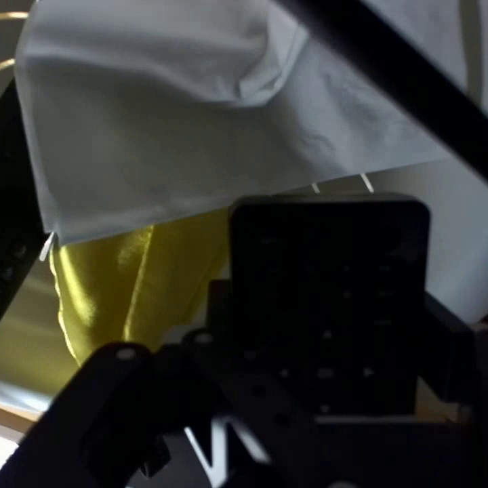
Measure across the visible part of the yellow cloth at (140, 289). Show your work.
True size ~ 6.6 cm
Edge pixels: (60, 308), (217, 272)
Apparent size = sqrt((217 - 60)**2 + (308 - 272)**2) = 161 px
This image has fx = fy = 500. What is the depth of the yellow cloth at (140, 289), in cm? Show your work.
Distance from the camera = focal length * true size / apparent size = 500 * 6.6 / 161 = 20.5 cm
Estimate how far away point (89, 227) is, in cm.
15.9
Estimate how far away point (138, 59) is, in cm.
16.2
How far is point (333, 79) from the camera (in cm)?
16.6
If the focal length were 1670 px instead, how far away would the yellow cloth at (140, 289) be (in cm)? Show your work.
Distance from the camera = focal length * true size / apparent size = 1670 * 6.6 / 161 = 68.5 cm
